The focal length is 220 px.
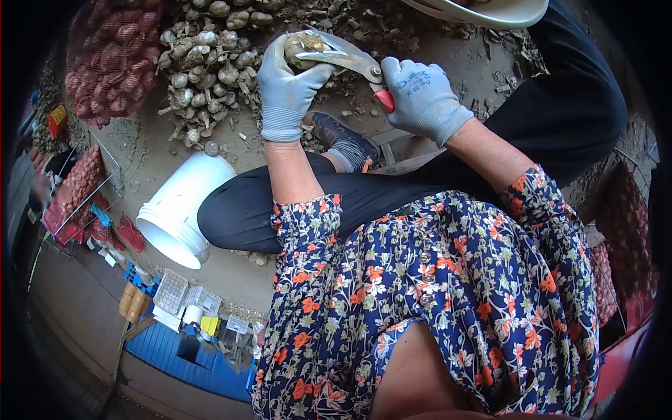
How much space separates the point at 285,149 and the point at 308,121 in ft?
1.094

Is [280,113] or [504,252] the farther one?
[280,113]

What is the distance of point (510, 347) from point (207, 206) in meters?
0.476

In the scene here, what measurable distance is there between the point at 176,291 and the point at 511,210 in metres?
3.512

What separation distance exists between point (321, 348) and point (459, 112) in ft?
0.970

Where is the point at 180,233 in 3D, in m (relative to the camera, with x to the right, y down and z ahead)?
(-0.463, 0.047, 0.518)

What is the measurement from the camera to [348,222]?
36.8 centimetres

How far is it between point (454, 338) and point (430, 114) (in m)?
0.238

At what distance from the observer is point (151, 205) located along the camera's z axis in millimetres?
493

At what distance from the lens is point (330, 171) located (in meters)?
0.478

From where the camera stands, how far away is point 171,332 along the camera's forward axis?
184.31 inches

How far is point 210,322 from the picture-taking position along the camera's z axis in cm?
455.2

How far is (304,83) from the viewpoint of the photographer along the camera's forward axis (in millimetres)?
214

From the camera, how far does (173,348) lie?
4679mm

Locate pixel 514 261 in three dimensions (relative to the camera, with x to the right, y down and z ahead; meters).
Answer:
(0.178, 0.044, 0.159)

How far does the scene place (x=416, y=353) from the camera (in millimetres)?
152

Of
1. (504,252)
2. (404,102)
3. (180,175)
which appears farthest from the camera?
(180,175)

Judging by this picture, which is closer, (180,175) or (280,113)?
(280,113)

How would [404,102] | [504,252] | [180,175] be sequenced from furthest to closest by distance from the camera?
[180,175]
[404,102]
[504,252]

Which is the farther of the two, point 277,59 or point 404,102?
point 404,102

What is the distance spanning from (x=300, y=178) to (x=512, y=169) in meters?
0.279

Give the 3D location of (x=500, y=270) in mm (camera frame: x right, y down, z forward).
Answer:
(151, 49, 152)

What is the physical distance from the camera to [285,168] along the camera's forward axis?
0.273 m
